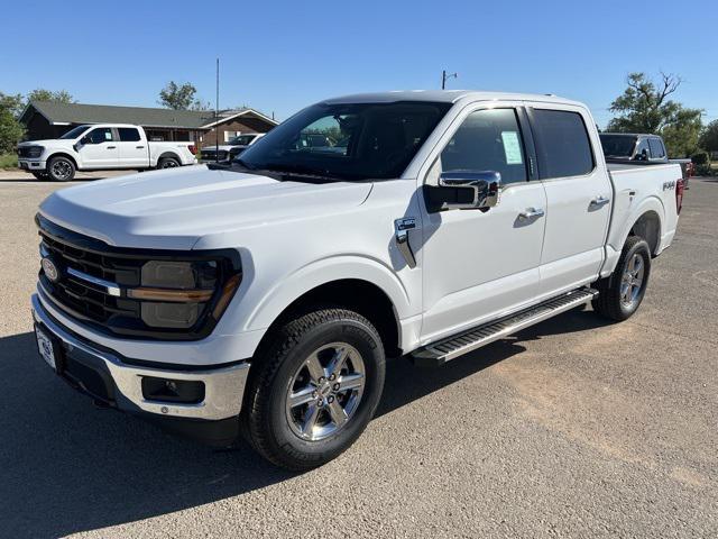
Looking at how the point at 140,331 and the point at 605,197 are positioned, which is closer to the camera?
the point at 140,331

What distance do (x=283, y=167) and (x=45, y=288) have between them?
1541 millimetres

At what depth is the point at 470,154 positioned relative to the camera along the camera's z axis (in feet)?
12.1

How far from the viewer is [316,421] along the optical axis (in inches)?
123

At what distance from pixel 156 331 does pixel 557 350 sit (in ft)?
11.2

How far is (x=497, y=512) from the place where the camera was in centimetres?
276

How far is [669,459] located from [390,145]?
2387 mm

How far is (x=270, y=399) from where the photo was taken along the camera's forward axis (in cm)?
271

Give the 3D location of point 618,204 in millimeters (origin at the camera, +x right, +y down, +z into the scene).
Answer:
(2196, -545, 5000)

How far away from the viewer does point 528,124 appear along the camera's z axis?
13.7ft

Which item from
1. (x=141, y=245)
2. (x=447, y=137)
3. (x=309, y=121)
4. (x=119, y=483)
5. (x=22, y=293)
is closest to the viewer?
(x=141, y=245)

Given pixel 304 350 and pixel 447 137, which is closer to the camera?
pixel 304 350

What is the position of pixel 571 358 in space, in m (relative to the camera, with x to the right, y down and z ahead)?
(1.69, 0.71, 4.69)

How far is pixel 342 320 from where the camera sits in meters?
2.93

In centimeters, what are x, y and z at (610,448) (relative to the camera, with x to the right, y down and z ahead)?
(143, 101, 335)

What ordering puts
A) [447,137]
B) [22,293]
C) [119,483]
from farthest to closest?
[22,293]
[447,137]
[119,483]

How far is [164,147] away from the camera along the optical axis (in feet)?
70.9

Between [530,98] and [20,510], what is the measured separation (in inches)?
156

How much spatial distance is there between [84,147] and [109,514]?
65.2 ft

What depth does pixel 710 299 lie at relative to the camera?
255 inches

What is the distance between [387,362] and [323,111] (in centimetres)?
194

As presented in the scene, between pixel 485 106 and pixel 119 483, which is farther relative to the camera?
pixel 485 106

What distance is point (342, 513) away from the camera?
2.73m
